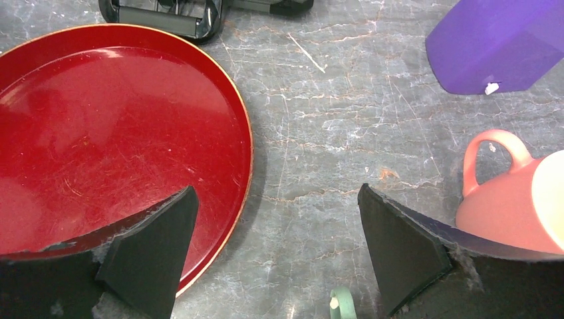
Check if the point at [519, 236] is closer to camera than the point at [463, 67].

Yep.

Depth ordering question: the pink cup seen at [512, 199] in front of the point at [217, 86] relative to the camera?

Yep.

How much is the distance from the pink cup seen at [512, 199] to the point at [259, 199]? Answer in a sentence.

A straight line from the pink cup seen at [512, 199] to the point at [259, 199] would be 20.1 cm long.

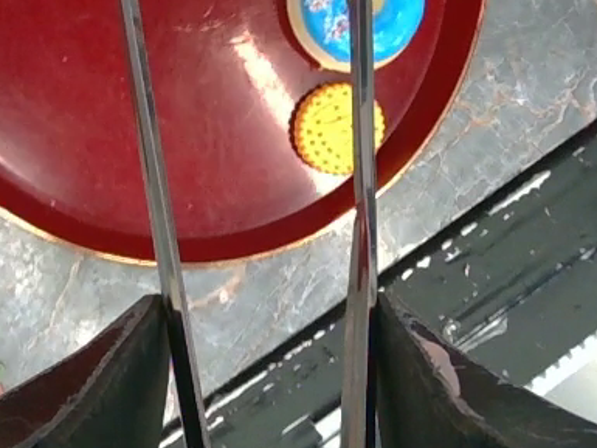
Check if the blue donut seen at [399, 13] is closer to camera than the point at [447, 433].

Nope.

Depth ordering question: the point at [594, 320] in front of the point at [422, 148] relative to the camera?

Nope.

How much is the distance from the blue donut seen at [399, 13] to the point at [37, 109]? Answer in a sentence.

A straight line from the blue donut seen at [399, 13] to the point at [37, 109] would be 18.1 cm long.

